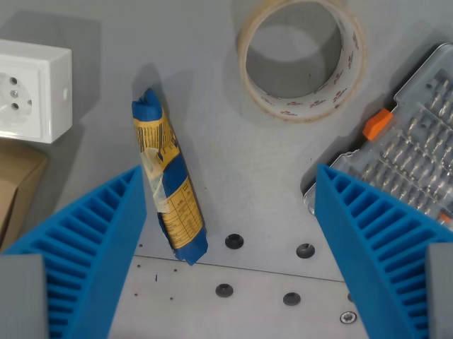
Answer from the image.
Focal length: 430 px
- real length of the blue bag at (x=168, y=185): 0.15 m.
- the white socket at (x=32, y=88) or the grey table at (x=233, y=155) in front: The white socket.
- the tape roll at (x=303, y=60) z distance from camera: 0.34 m.
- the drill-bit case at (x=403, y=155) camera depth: 0.36 m.
